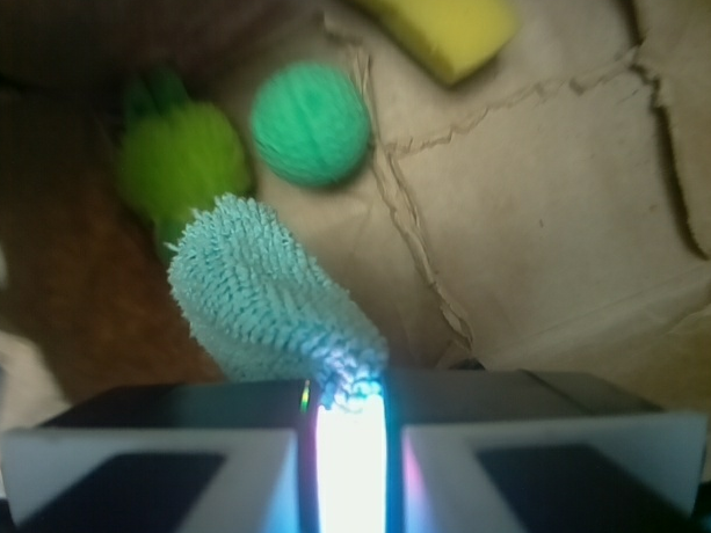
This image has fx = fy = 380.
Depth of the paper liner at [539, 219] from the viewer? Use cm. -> Roughly 17.4 centimeters from the viewpoint.
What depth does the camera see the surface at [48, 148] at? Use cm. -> About 11.9 centimeters.
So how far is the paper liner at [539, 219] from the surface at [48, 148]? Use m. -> I'd say 0.197 meters.
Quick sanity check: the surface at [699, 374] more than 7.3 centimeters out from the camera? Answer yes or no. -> yes
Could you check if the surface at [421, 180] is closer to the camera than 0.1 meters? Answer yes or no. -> no
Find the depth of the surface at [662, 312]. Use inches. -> Close to 6.6 inches.
